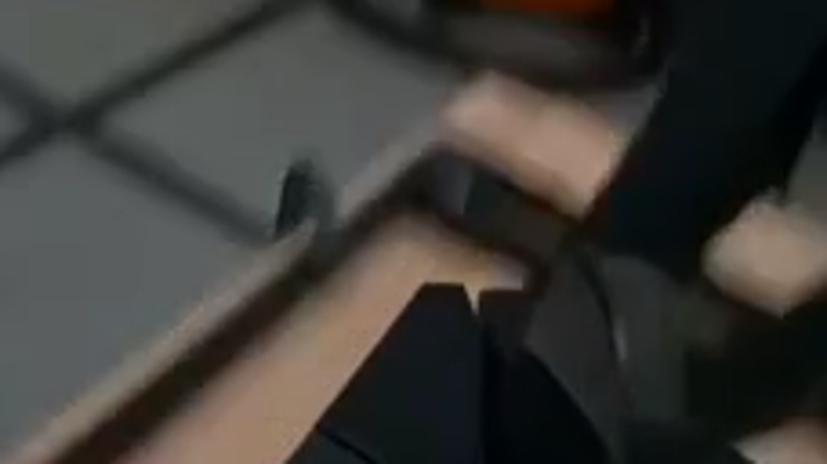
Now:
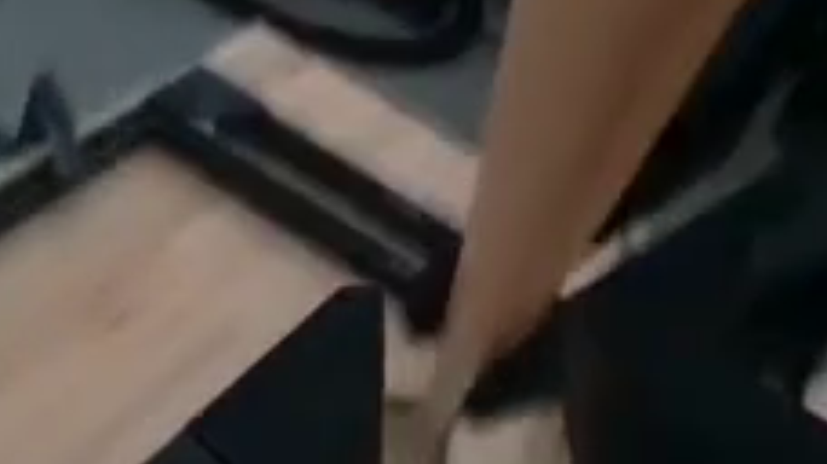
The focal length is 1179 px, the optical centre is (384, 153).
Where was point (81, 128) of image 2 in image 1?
[341, 213]
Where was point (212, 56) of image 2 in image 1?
[450, 119]
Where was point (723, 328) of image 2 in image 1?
moved
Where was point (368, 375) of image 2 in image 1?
on the gripper
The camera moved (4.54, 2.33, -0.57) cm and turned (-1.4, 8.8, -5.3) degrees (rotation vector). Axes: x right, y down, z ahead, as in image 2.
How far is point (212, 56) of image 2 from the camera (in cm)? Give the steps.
Match in image 1: (450, 119)
Lens distortion: small
Without the rotation = (450, 119) rotated by (1.4, -8.8, 5.3) degrees = (273, 88)
Shift in x = 273 - 212 = 61 px
Pixels from centre = 273 - 384 = -111 px
Depth = (focal length * move right - pixels from centre * move ahead) / shift = (1179 * 4.54 - (-111) * (-0.57)) / 61 = (5352.66 - 63.27) / 61 = 5289.39 / 61 = 86.7 cm
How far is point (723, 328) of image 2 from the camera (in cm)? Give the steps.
Match in image 1: it moved, so can't triangulate
Depth: about 15.6 cm
